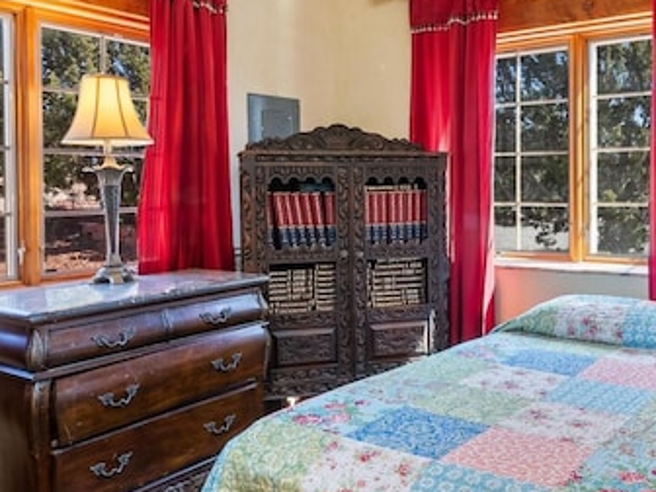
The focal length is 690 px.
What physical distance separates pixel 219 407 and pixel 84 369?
0.58m

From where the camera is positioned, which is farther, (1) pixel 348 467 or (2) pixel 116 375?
(2) pixel 116 375

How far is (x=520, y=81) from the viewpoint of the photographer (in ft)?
10.9

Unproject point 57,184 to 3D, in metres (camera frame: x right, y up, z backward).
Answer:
(-1.08, 0.26, -2.91)

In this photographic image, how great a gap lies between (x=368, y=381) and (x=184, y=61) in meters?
1.70

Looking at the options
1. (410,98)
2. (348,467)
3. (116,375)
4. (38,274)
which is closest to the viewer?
(348,467)

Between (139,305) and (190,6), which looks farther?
(190,6)

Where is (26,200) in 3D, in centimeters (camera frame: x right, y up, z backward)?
(-116, 19, -281)

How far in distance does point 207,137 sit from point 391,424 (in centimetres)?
180

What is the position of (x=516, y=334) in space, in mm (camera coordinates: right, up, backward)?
(733, -342, -2622)

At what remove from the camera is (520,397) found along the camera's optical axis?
1899 millimetres

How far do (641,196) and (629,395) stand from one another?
138cm

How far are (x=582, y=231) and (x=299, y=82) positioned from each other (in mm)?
1697

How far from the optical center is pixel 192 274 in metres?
2.93

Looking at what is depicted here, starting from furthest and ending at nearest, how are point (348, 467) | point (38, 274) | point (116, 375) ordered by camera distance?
1. point (38, 274)
2. point (116, 375)
3. point (348, 467)

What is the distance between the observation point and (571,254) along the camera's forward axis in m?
3.16

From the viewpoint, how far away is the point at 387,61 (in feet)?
12.1

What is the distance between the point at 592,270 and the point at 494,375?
3.82 ft

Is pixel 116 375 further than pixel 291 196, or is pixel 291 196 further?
pixel 291 196

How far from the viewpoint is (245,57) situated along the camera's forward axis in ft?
11.3

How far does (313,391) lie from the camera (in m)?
3.16

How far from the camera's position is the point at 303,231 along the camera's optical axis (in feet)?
10.4

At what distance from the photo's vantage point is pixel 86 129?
2536mm
